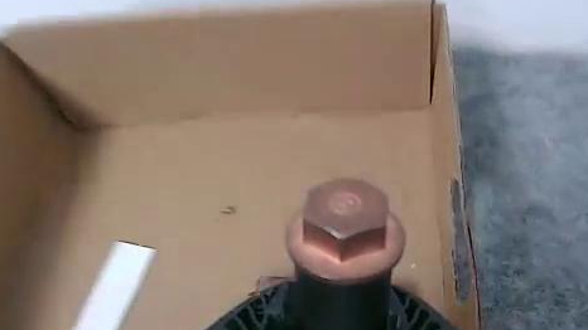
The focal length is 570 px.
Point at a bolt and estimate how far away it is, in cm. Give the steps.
Location: (345, 214)
Edge pixels: (303, 220), (386, 220)
Span in the image = 386 - 303 = 83 px
Actual span ≈ 1.5 cm
Depth = focal length * actual span / span in the image = 570 * 1.5 / 83 = 10.3 cm
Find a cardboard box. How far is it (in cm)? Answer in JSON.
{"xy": [177, 135], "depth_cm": 29.1}
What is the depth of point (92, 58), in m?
0.253
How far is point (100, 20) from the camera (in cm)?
24.3
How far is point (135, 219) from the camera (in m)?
0.266
